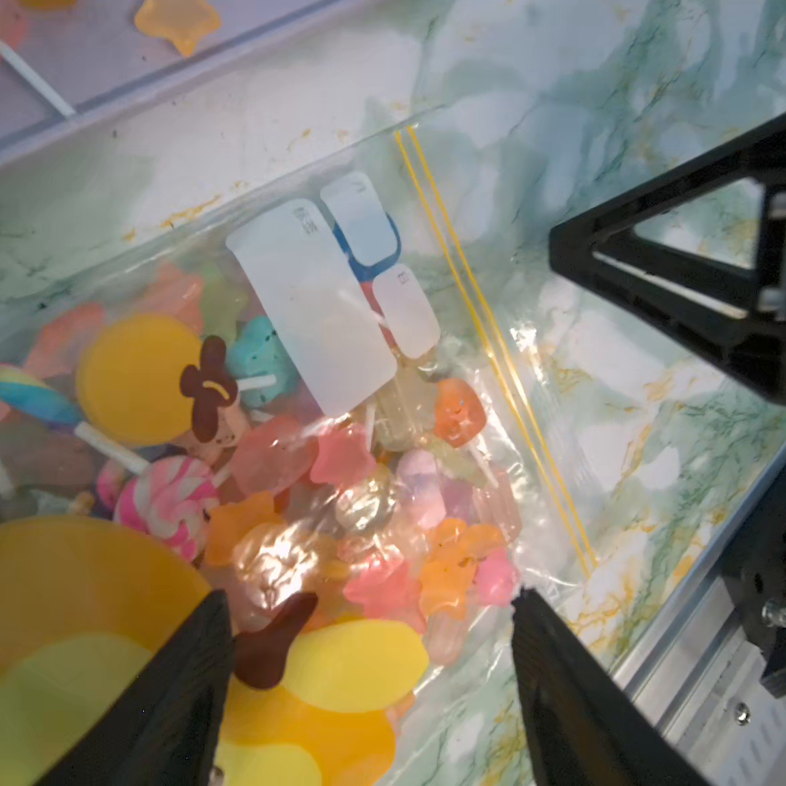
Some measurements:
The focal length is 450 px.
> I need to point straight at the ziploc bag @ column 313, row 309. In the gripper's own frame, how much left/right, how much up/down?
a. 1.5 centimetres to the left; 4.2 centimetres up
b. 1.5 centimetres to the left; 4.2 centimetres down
a
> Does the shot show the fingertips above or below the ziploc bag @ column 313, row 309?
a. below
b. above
a
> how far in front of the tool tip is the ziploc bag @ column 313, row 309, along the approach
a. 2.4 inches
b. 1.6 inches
a
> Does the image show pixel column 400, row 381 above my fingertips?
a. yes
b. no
a
